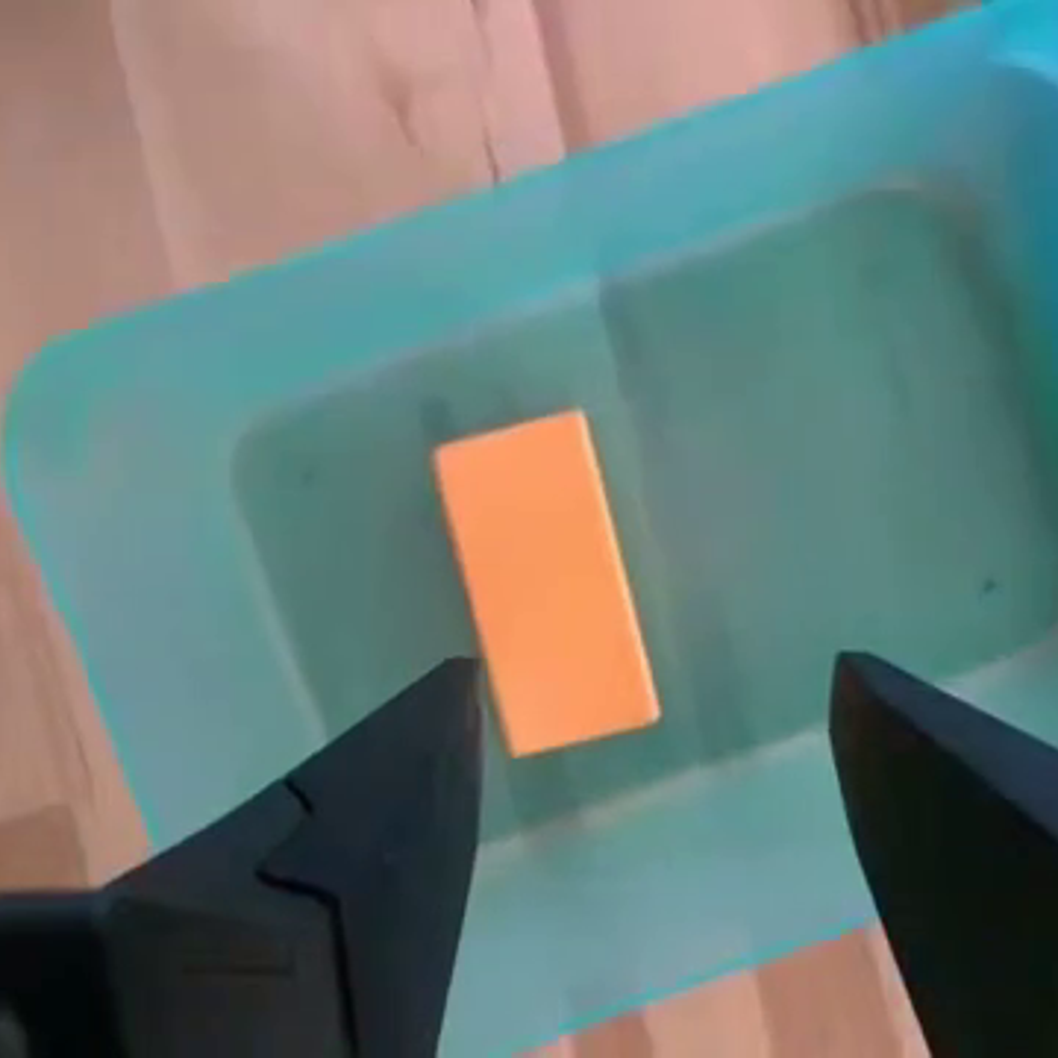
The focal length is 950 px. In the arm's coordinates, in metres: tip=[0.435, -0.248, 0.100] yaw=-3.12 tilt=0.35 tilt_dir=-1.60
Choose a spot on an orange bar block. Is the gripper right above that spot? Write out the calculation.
Orange bar block: pixel (545, 577)
Going straight down, the gripper lands at: (628, 626)
Error right in the picture ~ -0.016 m
Error up in the picture ~ 0.009 m
Picture right, in the arm's axes = (cos(yaw), sin(yaw)) = (cos(-3.12), sin(-3.12)) = (-1.000, -0.022)
Picture up, in the arm's axes = (-sin(yaw), cos(yaw)) = (0.022, -1.000)
Move = error right * picture right + error up * picture up = -0.016 * (-1.000, -0.022) + 0.009 * (0.022, -1.000) = (0.016, -0.009) m
Goal = tip + move = (0.435, -0.248) + (0.016, -0.009) = (0.451, -0.257) m
Distance to move = sqrt(0.016**2 + (-0.009)**2) = 0.018 m
Lined up (within 0.02 m)? 0.018 < 0.02, so yes
